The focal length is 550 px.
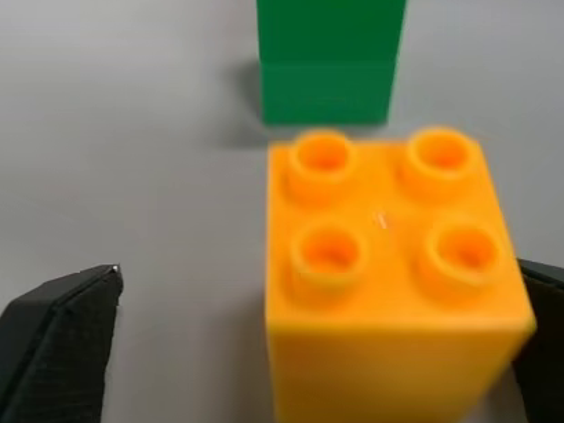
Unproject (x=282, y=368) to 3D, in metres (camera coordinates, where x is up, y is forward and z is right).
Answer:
(-0.021, 0.072, 0.000)

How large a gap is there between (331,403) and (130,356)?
3.8cm

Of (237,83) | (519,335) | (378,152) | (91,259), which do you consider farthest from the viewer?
(237,83)

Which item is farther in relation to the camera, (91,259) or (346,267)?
(91,259)

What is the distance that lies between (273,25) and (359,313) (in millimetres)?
76

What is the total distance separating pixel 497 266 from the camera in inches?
2.59

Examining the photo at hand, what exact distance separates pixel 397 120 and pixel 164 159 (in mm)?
57

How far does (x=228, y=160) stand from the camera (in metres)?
0.126

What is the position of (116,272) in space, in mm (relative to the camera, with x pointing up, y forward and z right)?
(-12, 101, -31)

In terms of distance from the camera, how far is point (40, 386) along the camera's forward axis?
62 mm

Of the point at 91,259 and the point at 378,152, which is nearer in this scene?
the point at 378,152

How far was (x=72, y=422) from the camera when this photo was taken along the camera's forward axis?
73 millimetres

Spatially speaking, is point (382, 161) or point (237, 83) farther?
point (237, 83)

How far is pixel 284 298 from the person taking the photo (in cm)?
6.7

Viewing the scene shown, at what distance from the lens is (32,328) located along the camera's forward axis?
6.8cm

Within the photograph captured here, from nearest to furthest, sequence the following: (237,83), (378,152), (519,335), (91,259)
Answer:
(519,335) → (378,152) → (91,259) → (237,83)

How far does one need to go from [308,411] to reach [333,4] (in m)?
0.082

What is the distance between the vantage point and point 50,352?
66 mm

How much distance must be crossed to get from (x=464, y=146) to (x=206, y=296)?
5.3 cm

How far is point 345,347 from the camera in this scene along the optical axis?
6.8cm

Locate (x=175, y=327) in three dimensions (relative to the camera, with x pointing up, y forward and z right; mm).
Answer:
(-21, 98, -20)

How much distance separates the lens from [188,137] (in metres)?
0.132
